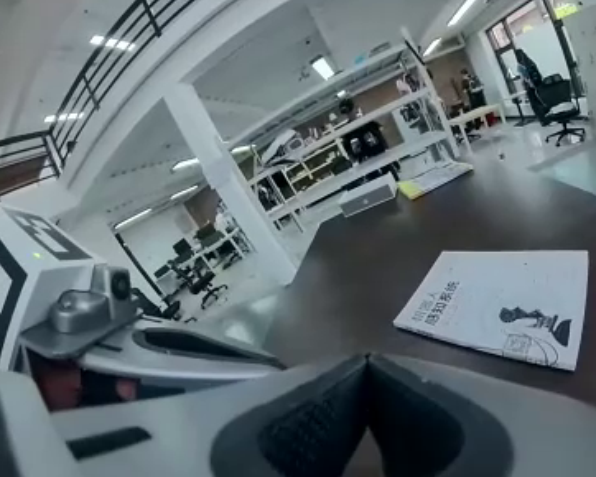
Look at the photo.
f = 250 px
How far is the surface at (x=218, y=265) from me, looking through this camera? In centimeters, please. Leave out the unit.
659

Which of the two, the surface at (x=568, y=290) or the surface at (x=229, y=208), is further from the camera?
surface at (x=229, y=208)

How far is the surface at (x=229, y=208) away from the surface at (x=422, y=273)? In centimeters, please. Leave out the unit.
238

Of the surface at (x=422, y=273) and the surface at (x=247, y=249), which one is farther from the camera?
surface at (x=247, y=249)

